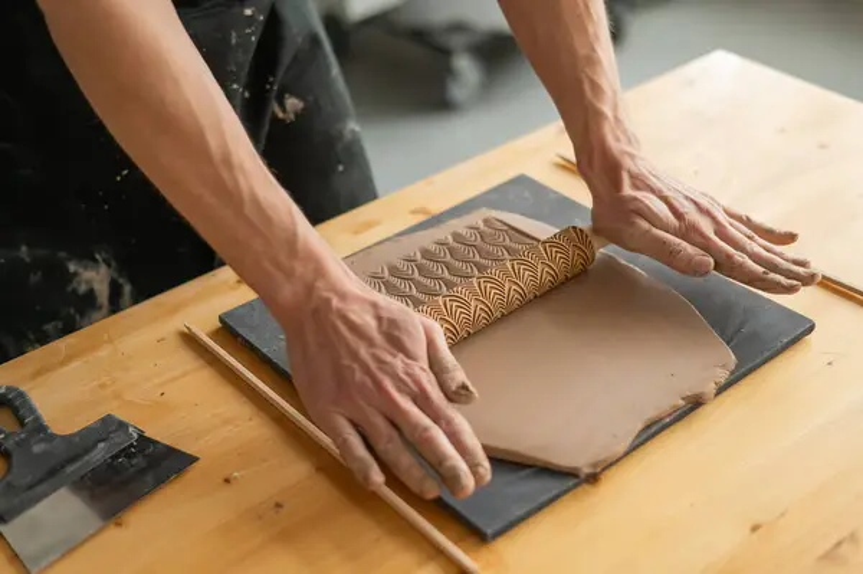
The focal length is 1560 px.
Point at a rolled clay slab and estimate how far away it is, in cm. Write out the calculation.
Position in the image: (578, 360)
Edge pixels: (348, 262), (714, 389)
Span in the image = sqrt((714 - 348)**2 + (389 - 262)**2) = 387 px
Actual span ~ 27.2 cm
Distance = focal length * actual span / span in the image = 1560 * 27.2 / 387 = 109.6 cm
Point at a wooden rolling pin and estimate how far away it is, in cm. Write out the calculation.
Position in the image: (512, 282)
Edge pixels: (437, 322), (599, 238)
Span in the image = sqrt((599 - 437)**2 + (322 - 238)**2) = 182 px
Actual span ~ 13.3 cm
Distance = focal length * actual span / span in the image = 1560 * 13.3 / 182 = 114.0 cm
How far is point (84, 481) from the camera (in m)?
1.05
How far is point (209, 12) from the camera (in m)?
1.29
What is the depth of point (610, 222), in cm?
120.1
